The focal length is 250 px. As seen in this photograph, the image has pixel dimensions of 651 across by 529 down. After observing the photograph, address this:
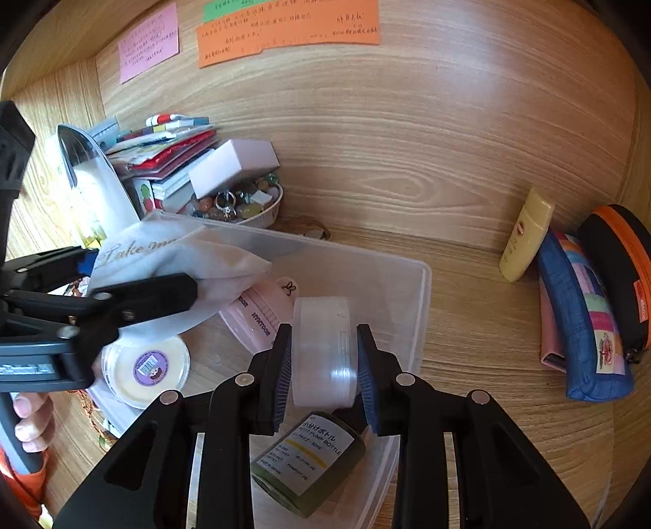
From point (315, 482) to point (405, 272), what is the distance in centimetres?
12.5

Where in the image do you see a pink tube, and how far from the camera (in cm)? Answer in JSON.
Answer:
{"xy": [261, 313], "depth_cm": 13.8}

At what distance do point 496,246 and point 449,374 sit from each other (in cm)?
18.2

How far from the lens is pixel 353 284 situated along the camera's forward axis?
17.2 centimetres

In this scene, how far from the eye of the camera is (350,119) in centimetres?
21.5

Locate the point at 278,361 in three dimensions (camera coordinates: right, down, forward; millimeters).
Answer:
(-16, 34, 89)

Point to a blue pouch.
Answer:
(582, 318)

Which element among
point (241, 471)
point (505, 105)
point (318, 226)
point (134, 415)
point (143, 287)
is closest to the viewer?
point (241, 471)

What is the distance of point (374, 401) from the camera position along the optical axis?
0.072 m

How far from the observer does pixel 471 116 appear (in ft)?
0.562

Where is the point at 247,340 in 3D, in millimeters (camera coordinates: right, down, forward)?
(-43, 40, 137)

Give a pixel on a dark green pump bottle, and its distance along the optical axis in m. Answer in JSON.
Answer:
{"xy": [309, 460], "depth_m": 0.090}

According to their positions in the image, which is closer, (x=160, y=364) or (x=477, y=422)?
(x=477, y=422)

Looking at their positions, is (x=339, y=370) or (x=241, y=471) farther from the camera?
(x=339, y=370)

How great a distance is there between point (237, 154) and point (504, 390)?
30.3 cm

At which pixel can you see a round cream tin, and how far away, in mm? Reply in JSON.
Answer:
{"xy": [147, 366], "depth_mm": 127}

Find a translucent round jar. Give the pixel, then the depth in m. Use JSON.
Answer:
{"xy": [322, 350], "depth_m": 0.101}

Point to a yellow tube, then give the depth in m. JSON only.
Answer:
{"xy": [525, 236], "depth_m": 0.183}

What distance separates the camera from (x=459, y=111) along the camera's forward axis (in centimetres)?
17.3

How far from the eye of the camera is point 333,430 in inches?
4.15

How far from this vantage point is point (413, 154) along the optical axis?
0.220 meters

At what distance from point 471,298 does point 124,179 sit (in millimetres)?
376

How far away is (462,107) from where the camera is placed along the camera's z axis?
16.9cm
